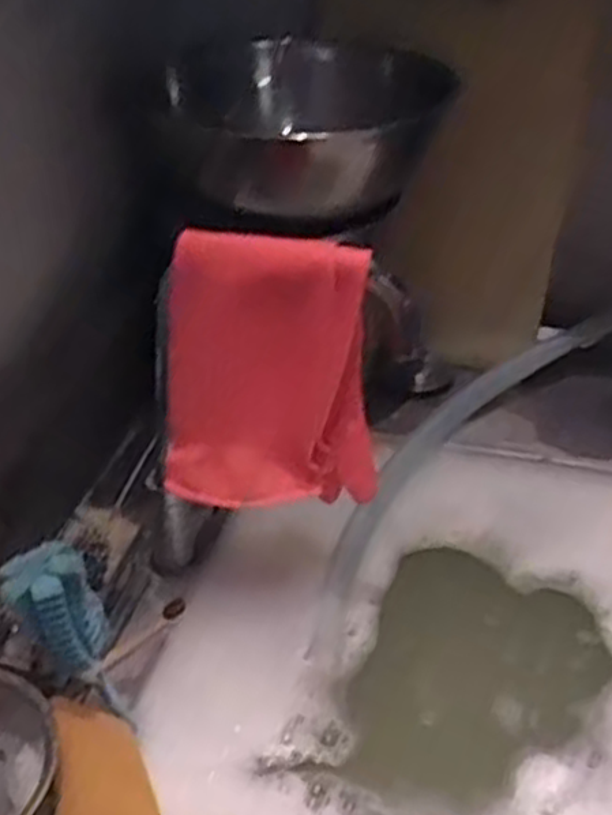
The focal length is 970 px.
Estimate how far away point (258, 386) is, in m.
0.712
